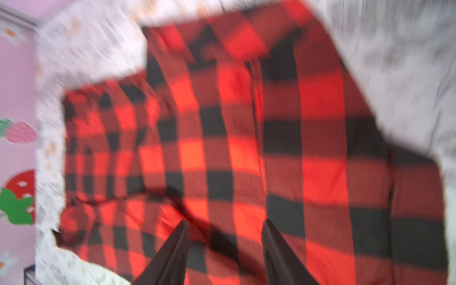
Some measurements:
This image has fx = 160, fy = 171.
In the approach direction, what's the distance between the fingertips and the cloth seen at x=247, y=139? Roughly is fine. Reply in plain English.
I'd say 0.11 metres.
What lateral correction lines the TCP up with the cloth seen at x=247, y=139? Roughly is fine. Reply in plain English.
From here, 0.03 metres right.
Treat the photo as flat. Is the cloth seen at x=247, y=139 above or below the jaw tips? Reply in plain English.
The cloth seen at x=247, y=139 appears above the jaw tips in the photo.
